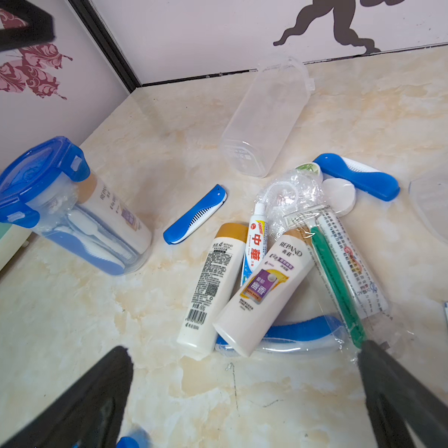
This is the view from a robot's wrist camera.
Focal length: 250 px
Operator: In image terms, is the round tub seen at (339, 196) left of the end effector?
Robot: no
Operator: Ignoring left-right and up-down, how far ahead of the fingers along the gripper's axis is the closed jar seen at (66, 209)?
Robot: 5.8 in
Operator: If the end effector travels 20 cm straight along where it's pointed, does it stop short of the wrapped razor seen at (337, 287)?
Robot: no
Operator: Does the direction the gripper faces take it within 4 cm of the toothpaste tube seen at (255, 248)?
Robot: no
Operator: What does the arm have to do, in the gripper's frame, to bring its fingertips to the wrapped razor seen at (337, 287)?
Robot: 2.8 in right, 1.9 in down, 3.6 in forward
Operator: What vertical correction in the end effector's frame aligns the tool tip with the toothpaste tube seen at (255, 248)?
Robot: 2.0 in down
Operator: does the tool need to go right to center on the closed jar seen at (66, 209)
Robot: no
